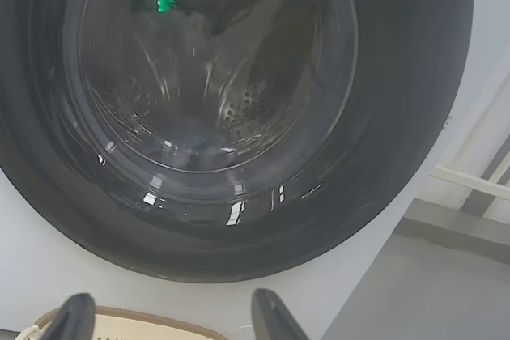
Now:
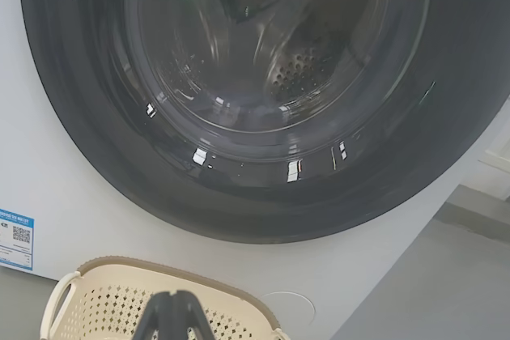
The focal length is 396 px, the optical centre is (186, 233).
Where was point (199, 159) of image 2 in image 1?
[149, 201]
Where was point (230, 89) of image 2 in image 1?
[180, 129]
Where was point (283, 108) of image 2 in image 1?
[229, 149]
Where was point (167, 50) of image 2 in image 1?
[112, 98]
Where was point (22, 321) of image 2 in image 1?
out of view
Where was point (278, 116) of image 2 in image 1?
[227, 156]
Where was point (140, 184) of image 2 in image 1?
[94, 231]
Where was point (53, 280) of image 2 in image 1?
[14, 332]
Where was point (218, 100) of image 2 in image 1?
[167, 144]
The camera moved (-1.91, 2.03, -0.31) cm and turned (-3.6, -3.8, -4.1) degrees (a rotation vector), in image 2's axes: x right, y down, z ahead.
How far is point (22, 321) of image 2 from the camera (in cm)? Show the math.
Same point in image 1: out of view, so can't triangulate
Depth ≈ 56.0 cm
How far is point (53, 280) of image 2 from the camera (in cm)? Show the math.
Same point in image 1: (14, 332)
Lens distortion: small
Corrected for the turn = (14, 332) rotated by (3.6, 3.8, 4.1) degrees = (41, 293)
Shift in y = 293 - 280 = 13 px
Pixels from centre = 293 - 233 = 60 px
Depth = (focal length × move down - pixels from centre × move ahead) / shift = (396 × 2.03 - 60 × (-0.31)) / 13 = (803.88 - (-18.6)) / 13 = 822.48 / 13 = 63.3 cm
